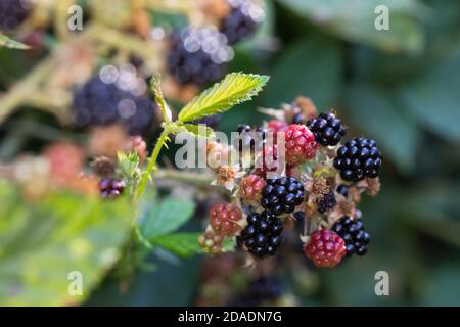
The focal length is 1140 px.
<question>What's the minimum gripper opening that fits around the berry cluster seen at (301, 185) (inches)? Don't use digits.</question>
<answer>Three inches.</answer>
